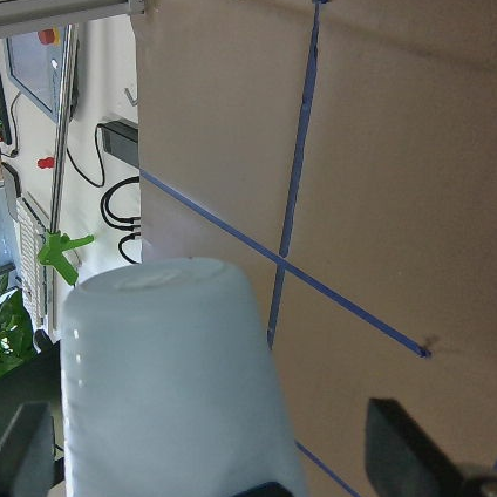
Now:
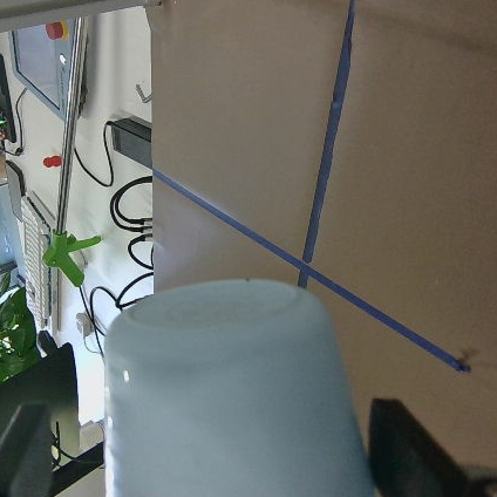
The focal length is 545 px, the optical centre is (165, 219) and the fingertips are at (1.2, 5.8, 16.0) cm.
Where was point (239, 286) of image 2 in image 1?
[181, 263]
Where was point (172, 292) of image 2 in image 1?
[124, 273]
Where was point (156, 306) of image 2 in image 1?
[106, 279]
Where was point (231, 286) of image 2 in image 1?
[174, 263]
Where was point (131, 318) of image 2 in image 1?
[83, 288]
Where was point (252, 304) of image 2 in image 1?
[184, 274]
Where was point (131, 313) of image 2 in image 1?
[84, 285]
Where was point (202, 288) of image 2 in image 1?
[149, 270]
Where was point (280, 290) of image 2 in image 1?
[212, 264]
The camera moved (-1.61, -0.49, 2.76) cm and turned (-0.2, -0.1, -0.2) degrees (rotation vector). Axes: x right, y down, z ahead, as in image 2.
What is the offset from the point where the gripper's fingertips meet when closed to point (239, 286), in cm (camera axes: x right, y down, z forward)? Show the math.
Same point in image 1: (181, 263)
Lens distortion: small
With the camera's turn undone = (181, 263) rotated by (0.2, 0.1, 0.2) degrees = (182, 261)
Disparity in x = 182 − 239 = -57 px
Pixels from centre = 182 − 165 = 17 px
Depth = (focal length × move right − pixels from centre × move ahead) / disparity = (545 × (-1.61) − 17 × 2.76) / (-57) = (-877.45 − 46.92) / (-57) = -924.37 / (-57) = 16.2 cm
Right of the camera = (x − centre x) × depth / focal length = (239 − 165) × 16.2 / 545 = 2.2 cm
Down from the camera = (y − centre y) × depth / focal length = (286 − 219) × 16.2 / 545 = 2.0 cm
From the fingertips = (right, down, depth) − fingertips = (2.2, 2.0, 16.2) − (1.2, 5.8, 16.0) = (1.0, -3.8, 0.2) cm
Is that point where the fingertips would close? no
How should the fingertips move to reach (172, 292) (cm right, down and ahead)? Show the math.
Same point in image 1: (124, 273)
Lens distortion: small
With the camera's turn undone = (124, 273) rotated by (0.2, 0.1, 0.2) degrees = (125, 271)
Disparity in x = 125 − 172 = -47 px
Pixels from centre = 125 − 165 = -40 px
Depth = (focal length × move right − pixels from centre × move ahead) / disparity = (545 × (-1.61) − (-40) × 2.76) / (-47) = (-877.45 − (-110.4)) / (-47) = -767.05 / (-47) = 16.3 cm
Right of the camera = (x − centre x) × depth / focal length = (172 − 165) × 16.3 / 545 = 0.2 cm
Down from the camera = (y − centre y) × depth / focal length = (292 − 219) × 16.3 / 545 = 2.2 cm
From the fingertips = (right, down, depth) − fingertips = (0.2, 2.2, 16.3) − (1.2, 5.8, 16.0) = (-1.0, -3.6, 0.3) cm
Is that point where the fingertips would close? no
